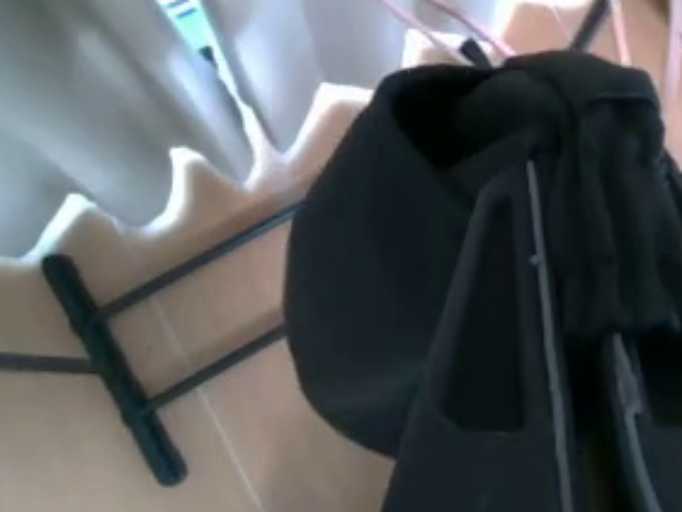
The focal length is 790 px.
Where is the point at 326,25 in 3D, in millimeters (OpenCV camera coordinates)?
(-18, -324, 1127)

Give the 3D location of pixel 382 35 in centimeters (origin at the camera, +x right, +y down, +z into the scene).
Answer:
(6.0, -31.6, 113.4)

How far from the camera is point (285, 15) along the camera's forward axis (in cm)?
101.8

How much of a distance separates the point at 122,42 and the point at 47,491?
738 millimetres

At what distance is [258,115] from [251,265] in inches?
11.96

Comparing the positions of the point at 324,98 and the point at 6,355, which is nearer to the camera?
the point at 6,355

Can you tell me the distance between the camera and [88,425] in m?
1.328

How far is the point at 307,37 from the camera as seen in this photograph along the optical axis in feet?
3.796

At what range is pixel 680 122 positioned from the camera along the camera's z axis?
1.336m

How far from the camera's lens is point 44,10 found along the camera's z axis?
0.824m

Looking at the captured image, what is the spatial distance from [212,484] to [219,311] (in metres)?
0.265

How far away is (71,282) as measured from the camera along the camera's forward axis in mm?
1339

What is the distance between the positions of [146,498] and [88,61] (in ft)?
2.244

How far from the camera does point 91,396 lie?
4.378 ft

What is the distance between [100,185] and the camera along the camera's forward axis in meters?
1.128

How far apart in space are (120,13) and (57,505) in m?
0.804

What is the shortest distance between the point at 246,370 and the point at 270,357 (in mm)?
42

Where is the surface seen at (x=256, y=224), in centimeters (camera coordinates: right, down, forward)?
(-13.1, -5.4, 134.5)

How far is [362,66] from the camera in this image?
1252 millimetres
